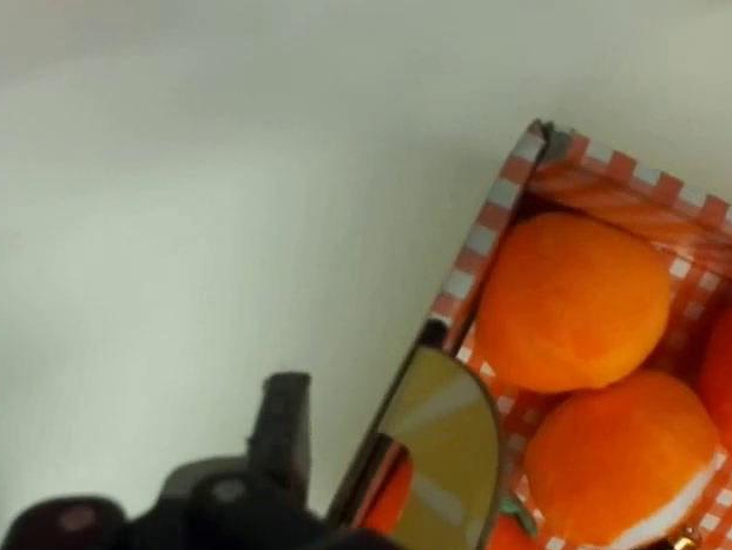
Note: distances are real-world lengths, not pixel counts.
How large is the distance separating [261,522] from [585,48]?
0.20 m

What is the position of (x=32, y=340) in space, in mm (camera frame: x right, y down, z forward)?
(-114, 23, 297)

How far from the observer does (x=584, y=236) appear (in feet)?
0.72

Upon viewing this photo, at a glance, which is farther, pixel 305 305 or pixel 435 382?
pixel 305 305

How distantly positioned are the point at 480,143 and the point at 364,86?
4.0 centimetres

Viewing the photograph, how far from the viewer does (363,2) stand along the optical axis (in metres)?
0.26

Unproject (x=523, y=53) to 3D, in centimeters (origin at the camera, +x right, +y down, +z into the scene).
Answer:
(4.7, -6.6, 26.1)

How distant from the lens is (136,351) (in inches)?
11.63

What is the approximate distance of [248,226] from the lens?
28.0cm

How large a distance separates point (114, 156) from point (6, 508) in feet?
0.46

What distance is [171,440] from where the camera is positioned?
0.30 m

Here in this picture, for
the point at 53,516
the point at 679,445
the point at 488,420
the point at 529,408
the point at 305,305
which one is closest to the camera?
the point at 53,516

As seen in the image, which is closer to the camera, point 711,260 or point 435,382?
point 435,382

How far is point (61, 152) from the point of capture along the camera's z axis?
0.908 ft

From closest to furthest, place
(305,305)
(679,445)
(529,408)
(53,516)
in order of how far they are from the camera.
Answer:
(53,516), (679,445), (529,408), (305,305)

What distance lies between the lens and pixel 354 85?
0.872 feet

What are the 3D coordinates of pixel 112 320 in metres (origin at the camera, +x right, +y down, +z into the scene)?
(-0.086, 0.015, 0.293)

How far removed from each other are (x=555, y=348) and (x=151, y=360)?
143 millimetres

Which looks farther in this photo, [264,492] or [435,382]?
[435,382]

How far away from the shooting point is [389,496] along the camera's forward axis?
189 millimetres

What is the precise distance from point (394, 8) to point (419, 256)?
0.08 meters

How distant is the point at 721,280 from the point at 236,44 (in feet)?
0.54

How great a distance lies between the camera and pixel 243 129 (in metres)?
0.27
